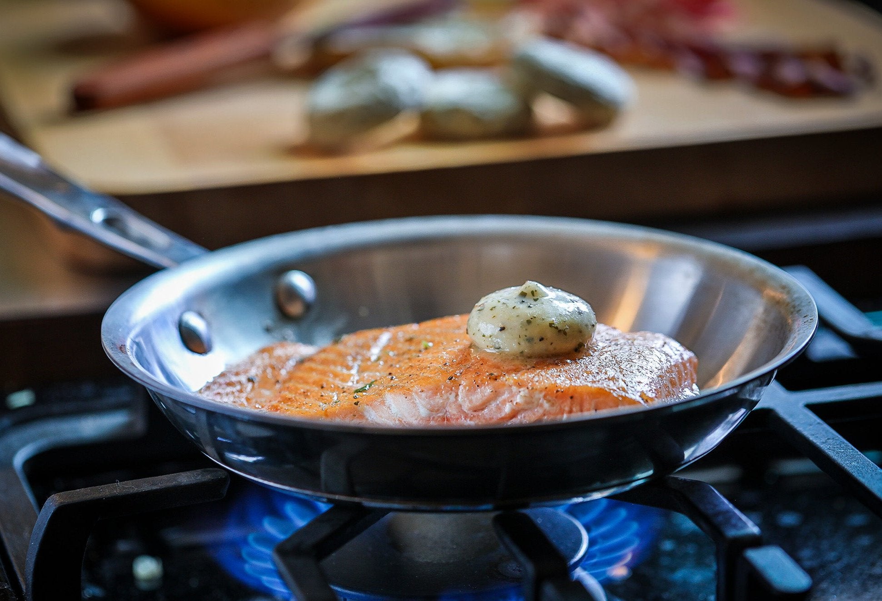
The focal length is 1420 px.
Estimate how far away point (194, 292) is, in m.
0.46
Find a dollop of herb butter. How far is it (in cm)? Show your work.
Pixel: (532, 322)
Opposite edges: (468, 321), (596, 322)
Size in pixels = sqrt((596 - 468)^2 + (322 - 321)^2) = 128 px
Real size: about 3.7 cm
Depth = focal length * real size / size in pixels = 1420 * 3.7 / 128 = 41.0 cm
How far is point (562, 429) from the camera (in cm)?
34.2
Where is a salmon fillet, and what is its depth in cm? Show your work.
Pixel: (453, 378)
Opposite edges: (199, 392), (693, 375)
Size in pixels = sqrt((693 - 199)^2 + (392 - 375)^2) = 494 px
Real size: about 14.3 cm
Depth = focal length * real size / size in pixels = 1420 * 14.3 / 494 = 41.1 cm
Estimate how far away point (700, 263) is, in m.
0.46
